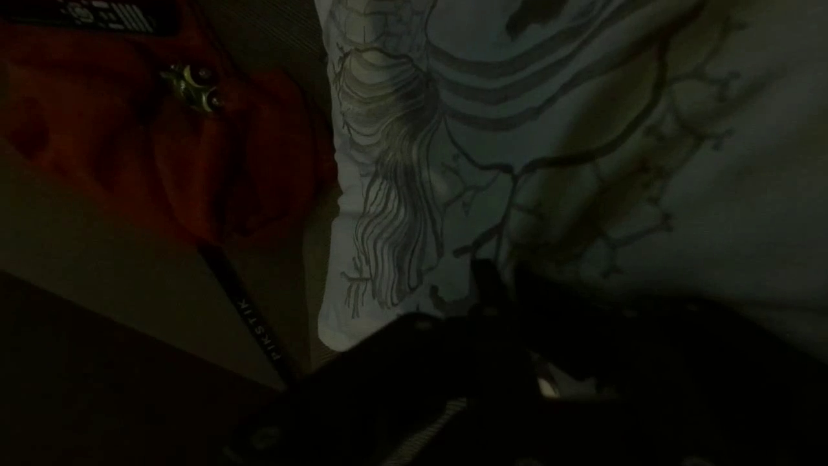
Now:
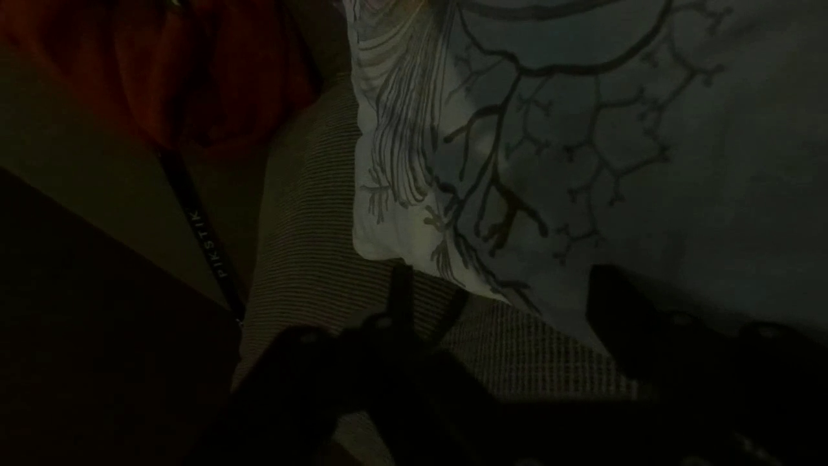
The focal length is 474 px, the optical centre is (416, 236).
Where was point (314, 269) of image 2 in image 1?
hidden
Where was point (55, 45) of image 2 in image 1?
[102, 169]
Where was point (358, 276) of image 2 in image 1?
hidden
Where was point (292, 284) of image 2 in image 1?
hidden
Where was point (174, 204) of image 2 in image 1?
[221, 297]
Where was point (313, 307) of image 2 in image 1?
hidden
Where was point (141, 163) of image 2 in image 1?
[186, 263]
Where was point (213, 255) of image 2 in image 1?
[265, 340]
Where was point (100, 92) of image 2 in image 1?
[145, 204]
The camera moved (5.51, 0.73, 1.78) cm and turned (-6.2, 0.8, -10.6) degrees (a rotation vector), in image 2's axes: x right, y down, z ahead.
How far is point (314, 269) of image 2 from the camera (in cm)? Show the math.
Match in image 1: hidden, so can't triangulate
Estimated depth ~ 55.7 cm
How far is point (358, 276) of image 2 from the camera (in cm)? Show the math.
Match in image 1: hidden, so can't triangulate
Estimated depth ~ 48.9 cm
